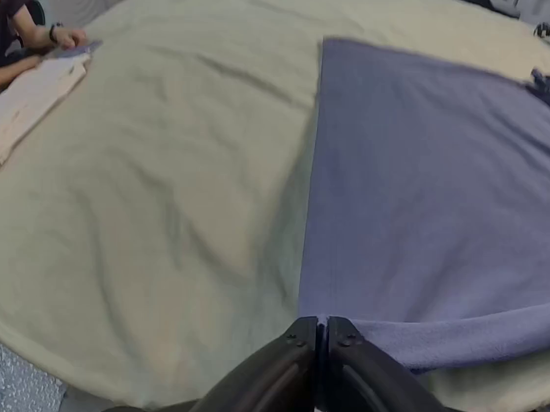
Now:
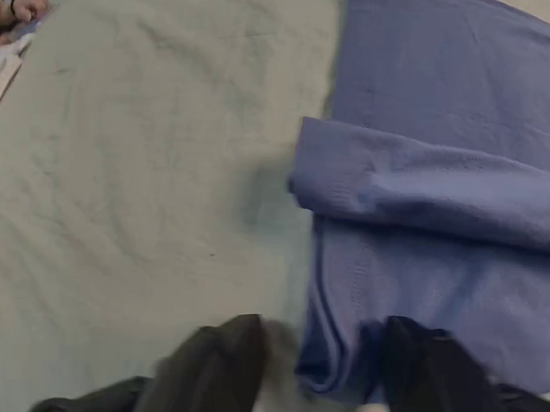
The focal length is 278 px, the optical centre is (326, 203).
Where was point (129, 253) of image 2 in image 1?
[225, 155]
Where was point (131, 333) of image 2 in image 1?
[225, 195]
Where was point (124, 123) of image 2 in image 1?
[210, 99]
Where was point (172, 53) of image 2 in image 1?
[235, 69]
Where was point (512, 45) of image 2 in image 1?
[433, 70]
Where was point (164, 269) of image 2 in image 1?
[252, 160]
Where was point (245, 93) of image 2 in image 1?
[288, 89]
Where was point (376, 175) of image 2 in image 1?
[360, 122]
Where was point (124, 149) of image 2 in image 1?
[214, 111]
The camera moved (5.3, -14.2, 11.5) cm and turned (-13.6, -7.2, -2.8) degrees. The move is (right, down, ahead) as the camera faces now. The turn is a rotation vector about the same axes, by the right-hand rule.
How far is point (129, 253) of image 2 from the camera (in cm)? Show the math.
Match in image 1: (225, 155)
Lens distortion: too large to triangulate
Depth ≈ 13.6 cm
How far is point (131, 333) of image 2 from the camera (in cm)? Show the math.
Match in image 1: (225, 195)
Lens distortion: too large to triangulate
Depth ≈ 12.2 cm
